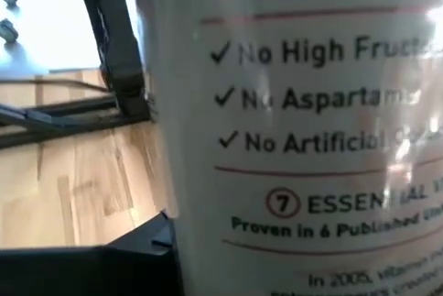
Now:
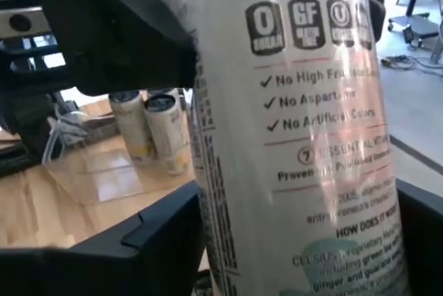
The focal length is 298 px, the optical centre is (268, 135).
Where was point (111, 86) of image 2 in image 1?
moved
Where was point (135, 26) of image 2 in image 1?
out of view
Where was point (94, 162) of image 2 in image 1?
hidden
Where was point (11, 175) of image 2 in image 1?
[100, 131]
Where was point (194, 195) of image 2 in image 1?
on the gripper
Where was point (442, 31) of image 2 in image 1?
out of view
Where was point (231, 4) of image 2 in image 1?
out of view
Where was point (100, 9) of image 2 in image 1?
out of view
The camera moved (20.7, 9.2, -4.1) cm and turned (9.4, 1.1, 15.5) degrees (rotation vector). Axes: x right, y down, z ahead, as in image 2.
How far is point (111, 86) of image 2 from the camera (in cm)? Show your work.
Same point in image 1: it moved, so can't triangulate
Estimated depth ≈ 11.8 cm
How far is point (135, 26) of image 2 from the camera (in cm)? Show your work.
Same point in image 1: out of view, so can't triangulate
Estimated depth ≈ 8.4 cm
